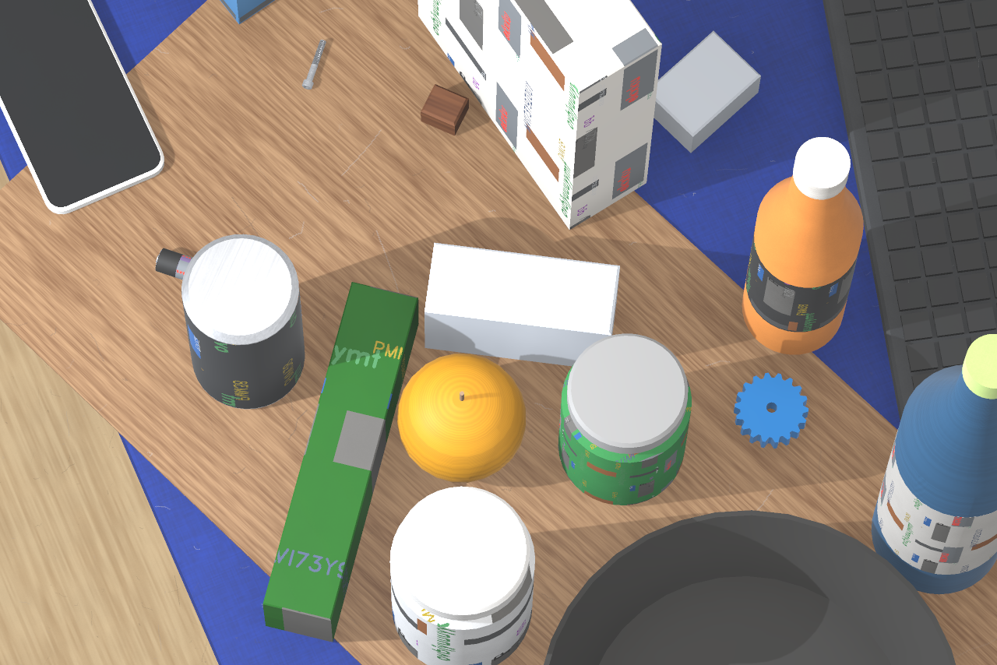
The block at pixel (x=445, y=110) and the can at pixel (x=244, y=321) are 0.23m apart.
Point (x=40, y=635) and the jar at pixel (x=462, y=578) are 1.03m apart.
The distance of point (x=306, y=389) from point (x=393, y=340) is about 0.07m.
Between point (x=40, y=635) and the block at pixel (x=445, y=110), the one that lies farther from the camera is point (x=40, y=635).
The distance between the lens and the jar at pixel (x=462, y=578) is 2.56m.
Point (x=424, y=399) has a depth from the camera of 2.65m.
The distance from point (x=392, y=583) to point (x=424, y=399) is 0.12m.
